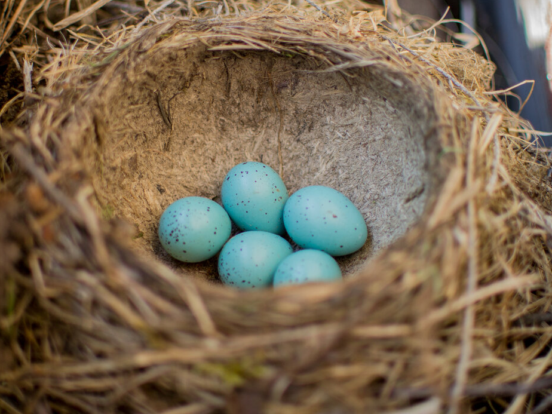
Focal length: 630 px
how long is the blue speckled egg @ (324,220)
(in mm) Reply in plain English. -> 24 mm end to end.
width of the nest cup @ (264,123)? (in mm) Reply in plain English. -> Best guess: 101 mm.
How wide do my fingers need to spread to hold the blue speckled egg @ (324,220)? (in mm) Reply in plain English. -> Around 17 mm across.
Quick one: the blue speckled egg @ (324,220) or the nest cup @ (264,123), which is farther out from the camera? Reply in plain English. -> I'd go with the nest cup.
